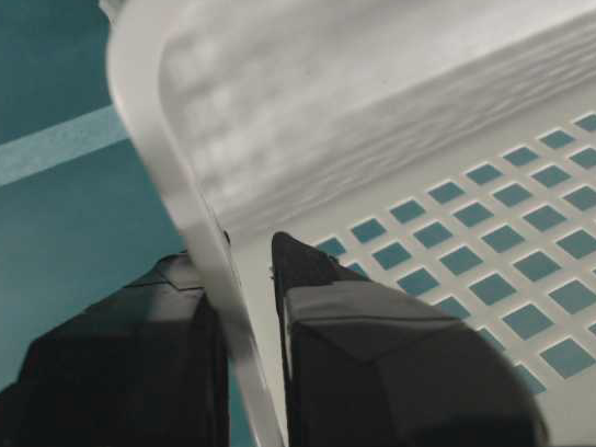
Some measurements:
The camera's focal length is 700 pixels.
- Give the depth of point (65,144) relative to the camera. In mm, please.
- approx. 215 millimeters
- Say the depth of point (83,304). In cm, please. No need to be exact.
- approx. 24 centimeters
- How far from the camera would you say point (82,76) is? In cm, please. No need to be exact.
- approx. 21 centimeters
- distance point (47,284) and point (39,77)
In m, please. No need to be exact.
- approx. 0.07 meters
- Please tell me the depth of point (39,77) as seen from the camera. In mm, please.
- approx. 202 millimeters
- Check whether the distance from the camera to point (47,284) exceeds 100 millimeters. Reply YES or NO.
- YES
